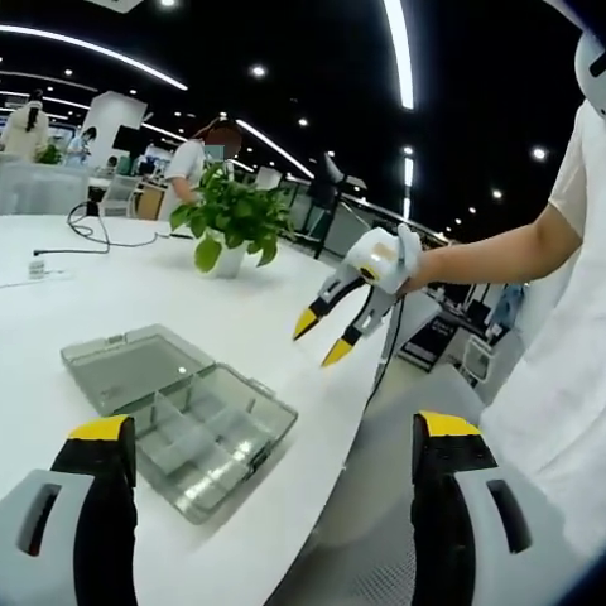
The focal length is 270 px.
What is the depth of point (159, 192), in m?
4.04
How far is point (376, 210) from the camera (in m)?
5.23
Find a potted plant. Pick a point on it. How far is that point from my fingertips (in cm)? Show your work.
Where the fingertips would meet: pixel (278, 426), depth ≈ 11.6 cm
Potted plant: pixel (237, 220), depth ≈ 68.7 cm
Forward = object depth − fingertip depth = 68.7 − 11.6 = 57.1 cm
Right of the fingertips ≈ -9.2 cm
Down from the fingertips ≈ -27.8 cm
Straight-line distance = √(forward² + right² + down²) = √(57.1² + (-9.2)² + (-27.8)²) = 64.2 cm
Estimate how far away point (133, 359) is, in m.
0.29
